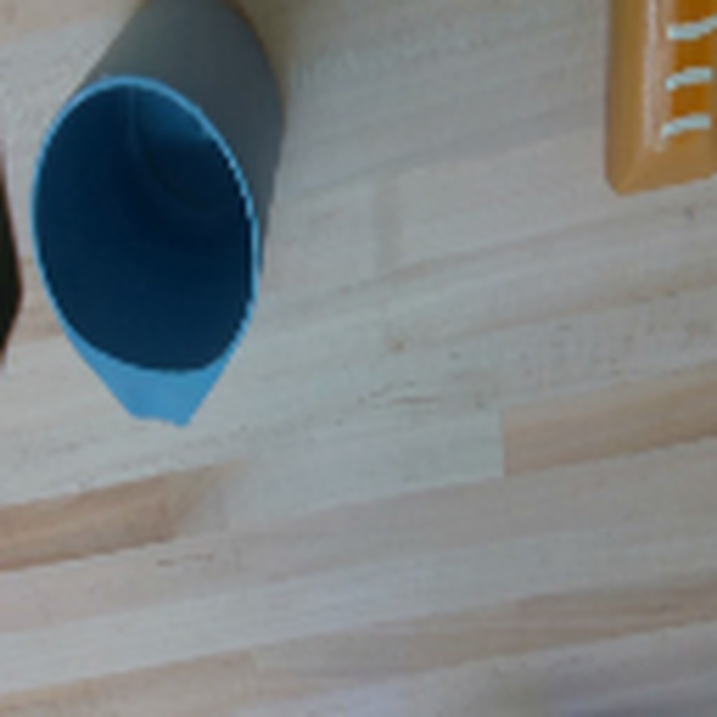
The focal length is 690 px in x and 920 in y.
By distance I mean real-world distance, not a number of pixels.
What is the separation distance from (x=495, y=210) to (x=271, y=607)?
0.719 ft

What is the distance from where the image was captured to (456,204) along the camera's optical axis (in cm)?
32.8

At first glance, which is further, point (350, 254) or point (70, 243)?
point (350, 254)

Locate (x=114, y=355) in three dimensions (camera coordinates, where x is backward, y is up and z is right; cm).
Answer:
(-23.6, 0.0, -8.3)

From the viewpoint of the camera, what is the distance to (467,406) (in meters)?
0.369

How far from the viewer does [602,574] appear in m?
0.414

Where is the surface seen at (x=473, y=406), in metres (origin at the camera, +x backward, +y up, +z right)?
(-0.369, -0.020, 0.061)

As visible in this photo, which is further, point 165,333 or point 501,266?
point 501,266

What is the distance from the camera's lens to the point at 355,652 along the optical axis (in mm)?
430

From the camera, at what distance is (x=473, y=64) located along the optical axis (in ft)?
1.001

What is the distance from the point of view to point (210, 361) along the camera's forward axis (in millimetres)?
234

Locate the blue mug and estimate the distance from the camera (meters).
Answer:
(148,238), 0.291 meters

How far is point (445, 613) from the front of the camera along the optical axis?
0.420 meters

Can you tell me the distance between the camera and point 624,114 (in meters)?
0.305

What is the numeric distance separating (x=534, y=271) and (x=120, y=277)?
0.194 meters

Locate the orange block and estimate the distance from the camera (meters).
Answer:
[669,98], 0.293 meters

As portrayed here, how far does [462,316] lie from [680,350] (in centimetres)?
11.5

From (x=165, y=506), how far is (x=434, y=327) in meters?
0.166
